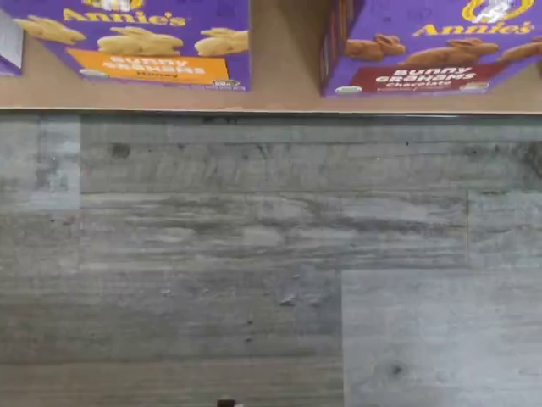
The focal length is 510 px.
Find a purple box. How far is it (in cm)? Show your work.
Location: (183, 42)
Edges: (46, 45), (248, 45)
Apparent size = 248 − 46 = 202 px
Actual size ≈ 13.4 cm
Depth = focal length × actual size / apparent size = 510 × 13.4 / 202 = 33.8 cm
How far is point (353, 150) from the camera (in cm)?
49.8
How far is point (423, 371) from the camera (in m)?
0.492
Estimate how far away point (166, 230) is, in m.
0.486
